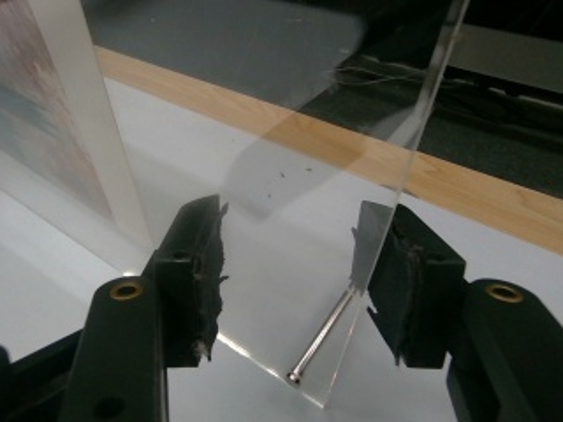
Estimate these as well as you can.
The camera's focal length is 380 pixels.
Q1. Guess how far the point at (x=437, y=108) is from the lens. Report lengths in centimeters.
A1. 179.8

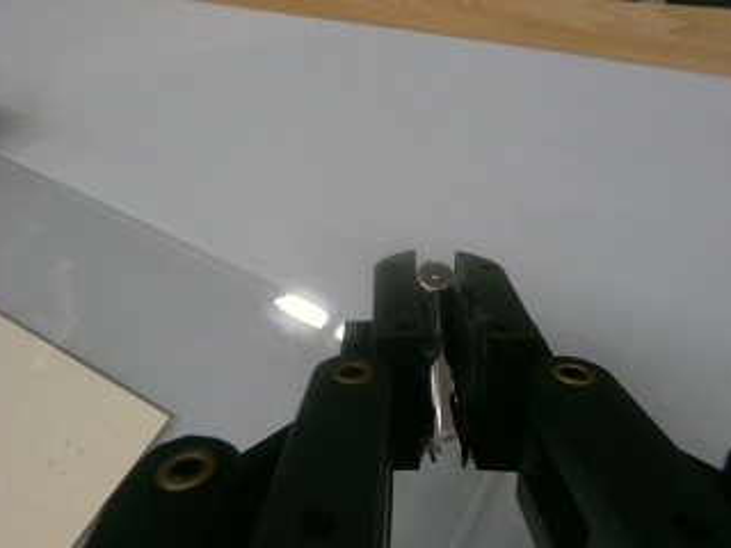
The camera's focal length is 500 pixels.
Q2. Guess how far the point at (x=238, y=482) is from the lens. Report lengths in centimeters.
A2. 6.3

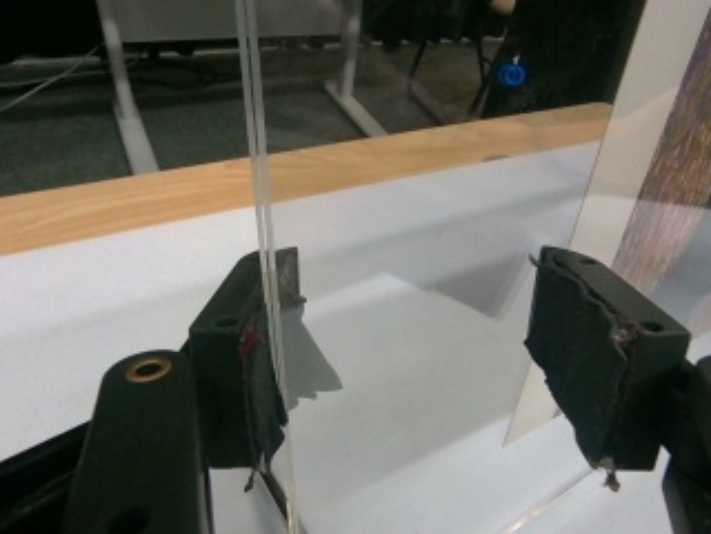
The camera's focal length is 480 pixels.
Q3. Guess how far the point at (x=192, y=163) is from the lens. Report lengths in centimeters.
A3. 150.3

